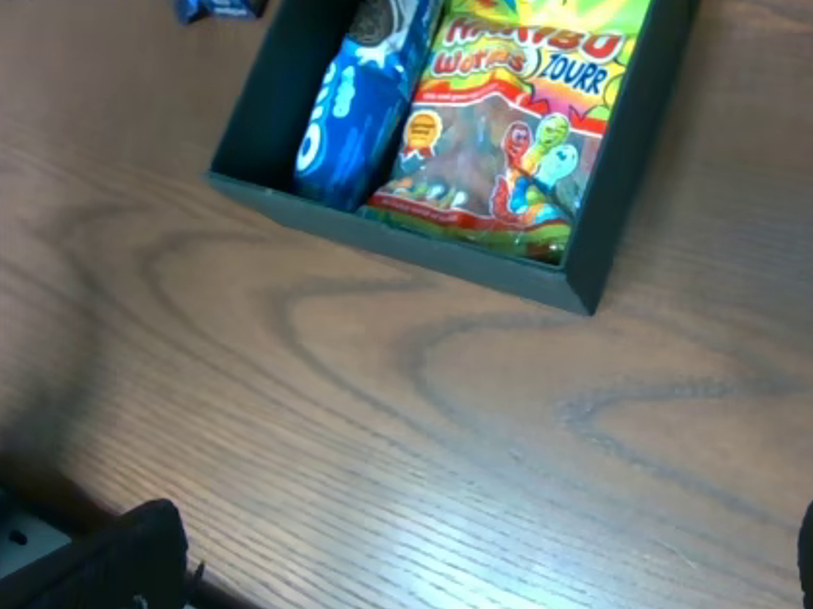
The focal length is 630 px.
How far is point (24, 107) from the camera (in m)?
0.494
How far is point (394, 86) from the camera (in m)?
0.358
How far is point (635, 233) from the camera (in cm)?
32.9
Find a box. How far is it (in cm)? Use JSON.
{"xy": [253, 161], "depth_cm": 33.9}
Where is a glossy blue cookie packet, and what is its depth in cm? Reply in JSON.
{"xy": [375, 68], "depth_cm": 35.4}
